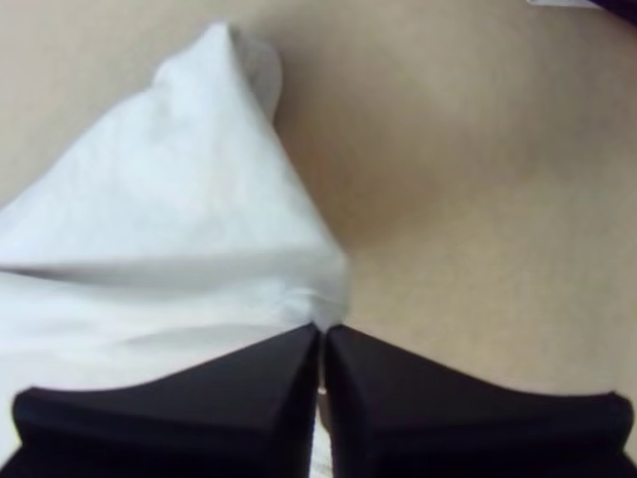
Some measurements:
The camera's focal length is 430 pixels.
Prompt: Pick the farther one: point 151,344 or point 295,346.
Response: point 151,344

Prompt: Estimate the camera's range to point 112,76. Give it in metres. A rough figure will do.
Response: 0.18

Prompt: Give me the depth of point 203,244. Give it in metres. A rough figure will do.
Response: 0.16

